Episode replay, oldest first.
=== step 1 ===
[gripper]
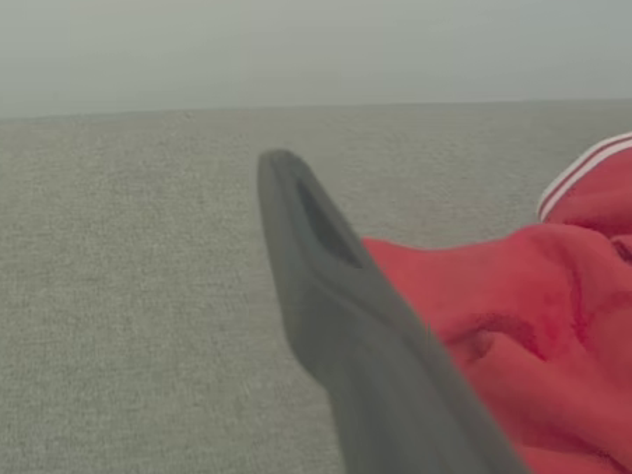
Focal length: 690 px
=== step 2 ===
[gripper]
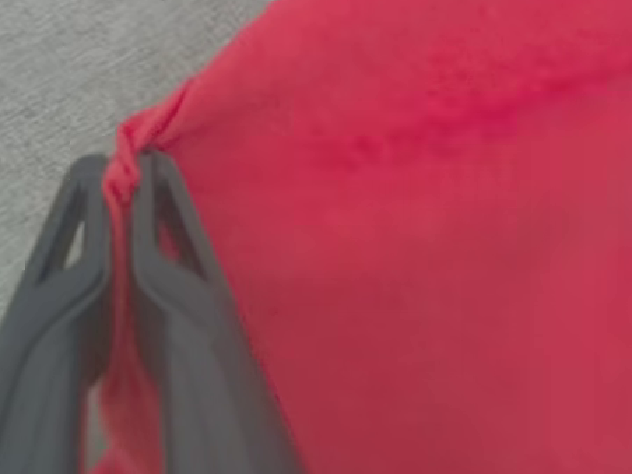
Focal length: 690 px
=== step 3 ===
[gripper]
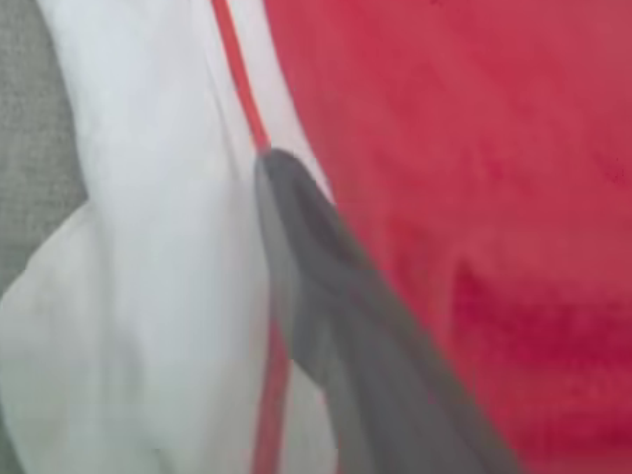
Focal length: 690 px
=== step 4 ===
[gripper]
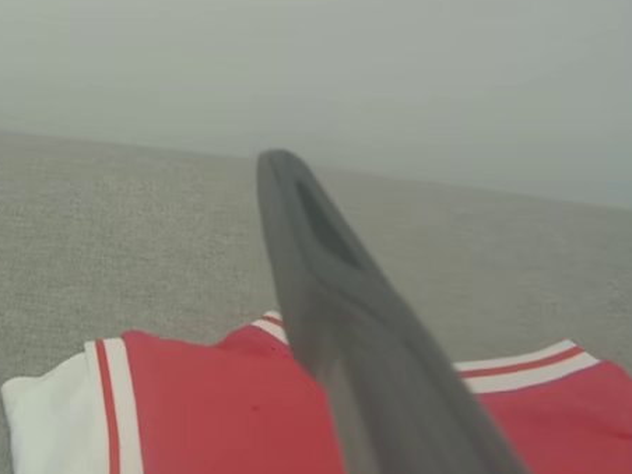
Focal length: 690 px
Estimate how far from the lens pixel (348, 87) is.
650 mm
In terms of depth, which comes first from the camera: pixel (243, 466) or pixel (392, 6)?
Pixel (243, 466)
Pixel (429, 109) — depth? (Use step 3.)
163 mm
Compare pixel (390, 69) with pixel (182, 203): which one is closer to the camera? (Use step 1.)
Pixel (182, 203)
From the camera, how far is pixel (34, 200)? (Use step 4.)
379 mm
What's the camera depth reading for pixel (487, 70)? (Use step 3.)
174 mm
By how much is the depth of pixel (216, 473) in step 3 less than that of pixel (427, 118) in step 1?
386 mm
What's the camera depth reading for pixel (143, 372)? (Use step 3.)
122 mm
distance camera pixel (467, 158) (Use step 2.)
184 mm
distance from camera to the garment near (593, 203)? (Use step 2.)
189 mm
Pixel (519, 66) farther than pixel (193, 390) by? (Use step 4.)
396 mm
